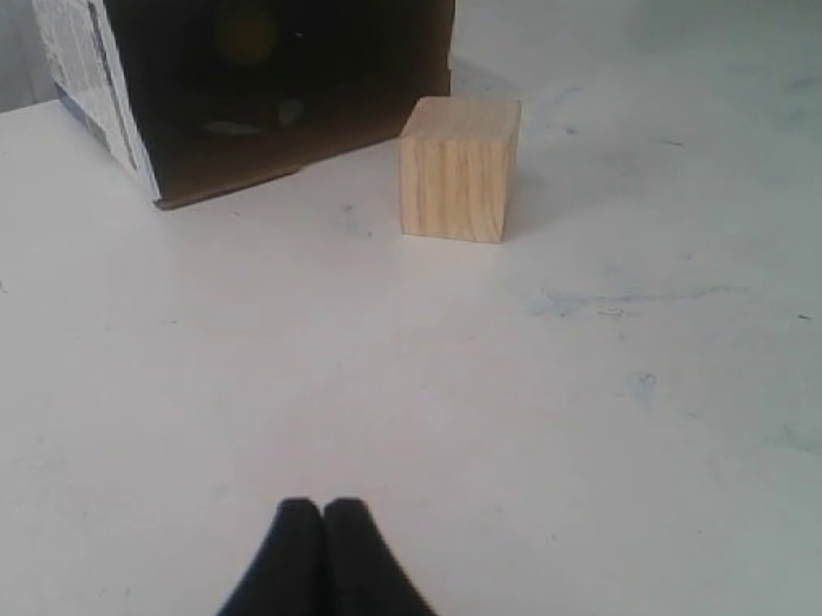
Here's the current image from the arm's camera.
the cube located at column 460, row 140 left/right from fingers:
right by 3.1 in
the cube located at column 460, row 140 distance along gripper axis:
13.3 in
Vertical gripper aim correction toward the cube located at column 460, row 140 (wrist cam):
up
